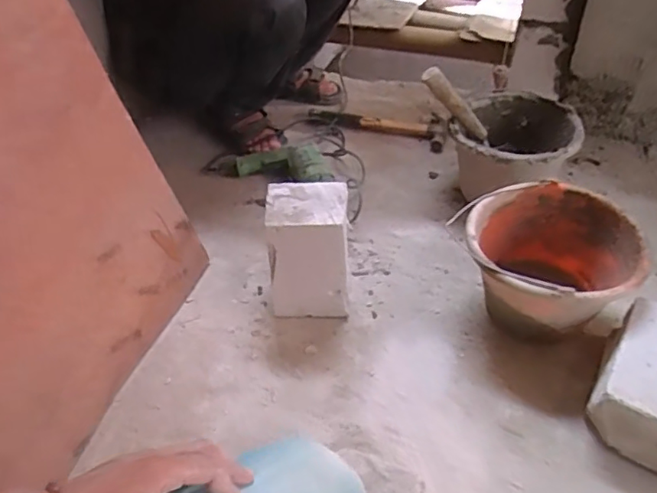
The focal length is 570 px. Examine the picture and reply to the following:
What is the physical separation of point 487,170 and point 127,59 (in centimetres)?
81.8

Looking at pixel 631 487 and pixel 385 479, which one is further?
pixel 631 487

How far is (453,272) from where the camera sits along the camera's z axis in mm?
987

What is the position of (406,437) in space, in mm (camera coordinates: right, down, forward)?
(105, 258, 774)

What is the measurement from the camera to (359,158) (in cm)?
124.7

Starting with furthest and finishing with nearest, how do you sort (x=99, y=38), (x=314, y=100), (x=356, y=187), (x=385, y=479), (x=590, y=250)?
(x=314, y=100) → (x=99, y=38) → (x=356, y=187) → (x=590, y=250) → (x=385, y=479)

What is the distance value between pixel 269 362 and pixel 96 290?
26.9 centimetres

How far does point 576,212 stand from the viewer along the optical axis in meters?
0.908

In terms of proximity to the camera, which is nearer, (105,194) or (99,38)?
(105,194)

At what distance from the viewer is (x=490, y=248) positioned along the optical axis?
3.244ft

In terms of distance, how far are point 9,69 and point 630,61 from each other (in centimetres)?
111.6

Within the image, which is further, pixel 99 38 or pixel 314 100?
pixel 314 100

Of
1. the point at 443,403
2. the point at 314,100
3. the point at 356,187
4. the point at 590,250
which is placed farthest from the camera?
the point at 314,100

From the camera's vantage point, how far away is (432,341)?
2.908ft

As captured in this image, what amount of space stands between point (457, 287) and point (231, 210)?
0.472m

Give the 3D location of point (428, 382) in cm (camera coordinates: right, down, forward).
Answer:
(14.5, 19.6, 82.9)

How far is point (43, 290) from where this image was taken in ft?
2.402

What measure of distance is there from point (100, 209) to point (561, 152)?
2.439 feet

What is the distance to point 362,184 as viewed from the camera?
1.155 meters

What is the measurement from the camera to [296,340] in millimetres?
890

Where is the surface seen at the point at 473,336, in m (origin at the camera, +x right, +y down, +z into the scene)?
(0.227, 0.141, 0.897)

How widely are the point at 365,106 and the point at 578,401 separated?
2.910 feet

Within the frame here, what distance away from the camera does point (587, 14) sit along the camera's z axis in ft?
3.782
